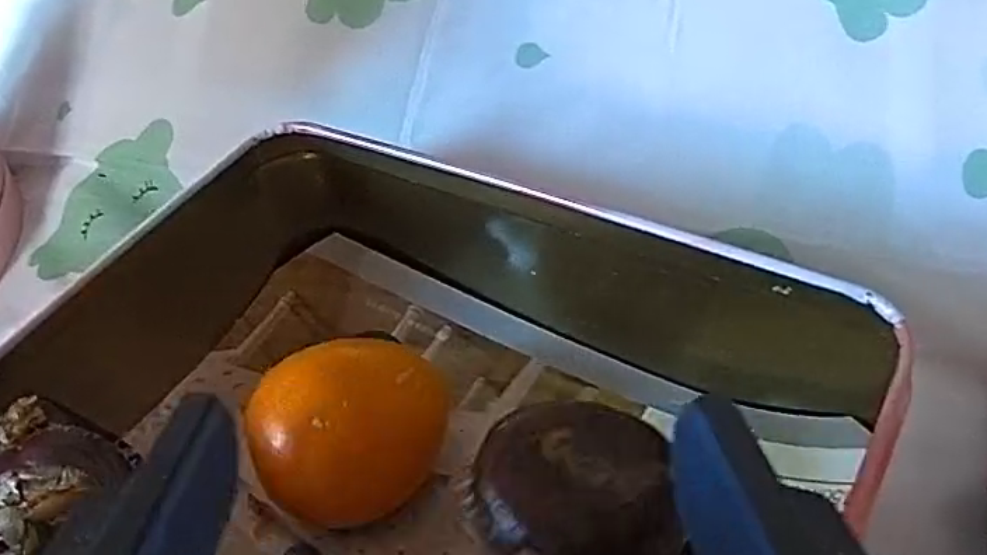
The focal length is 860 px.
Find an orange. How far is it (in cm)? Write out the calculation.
Position in the image: (351, 419)
Edges: (322, 342), (380, 518)
Size in the image = √((380 - 322)² + (518 - 342)²) = 185 px
Actual size ≈ 3.5 cm
Depth = focal length · actual size / size in the image = 860 · 3.5 / 185 = 16.3 cm
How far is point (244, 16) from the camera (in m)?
0.259
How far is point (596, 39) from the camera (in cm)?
21.9
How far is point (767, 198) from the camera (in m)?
0.196
